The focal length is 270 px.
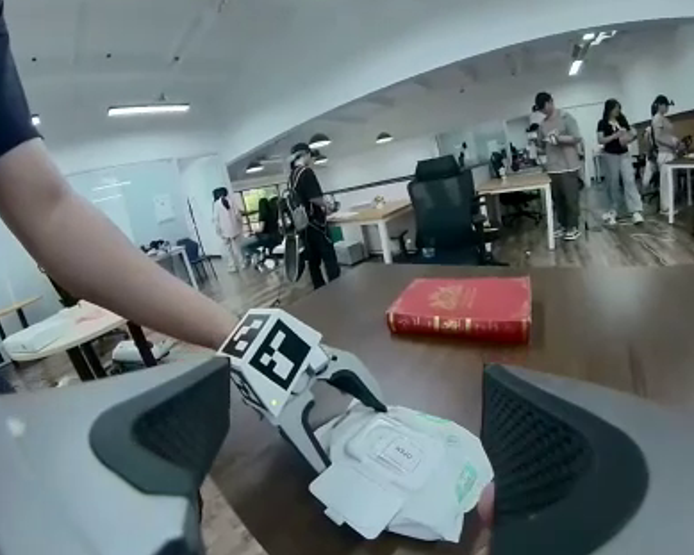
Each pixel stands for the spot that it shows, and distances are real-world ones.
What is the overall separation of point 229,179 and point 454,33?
491.1cm

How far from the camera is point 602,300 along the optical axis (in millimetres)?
443

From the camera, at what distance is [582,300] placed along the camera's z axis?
471 millimetres

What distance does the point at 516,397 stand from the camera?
7.0 cm

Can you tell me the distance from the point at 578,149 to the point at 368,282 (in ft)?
10.69

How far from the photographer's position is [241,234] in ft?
16.07

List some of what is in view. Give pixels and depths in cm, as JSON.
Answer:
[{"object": "pack", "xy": [398, 470], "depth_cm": 26.3}]

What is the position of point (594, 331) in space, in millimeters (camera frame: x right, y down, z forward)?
(439, 112, 383)

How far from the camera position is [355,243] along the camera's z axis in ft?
12.95

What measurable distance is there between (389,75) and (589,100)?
14.517ft

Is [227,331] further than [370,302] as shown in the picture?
No

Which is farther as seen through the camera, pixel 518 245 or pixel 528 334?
pixel 518 245

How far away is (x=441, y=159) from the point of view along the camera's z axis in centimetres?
196.6

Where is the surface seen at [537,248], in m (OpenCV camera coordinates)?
(2.214, -0.271, 2.725)

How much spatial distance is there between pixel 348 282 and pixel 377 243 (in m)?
2.96

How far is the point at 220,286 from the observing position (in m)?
4.48

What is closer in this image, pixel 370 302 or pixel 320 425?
pixel 320 425

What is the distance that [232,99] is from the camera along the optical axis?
447.6 centimetres
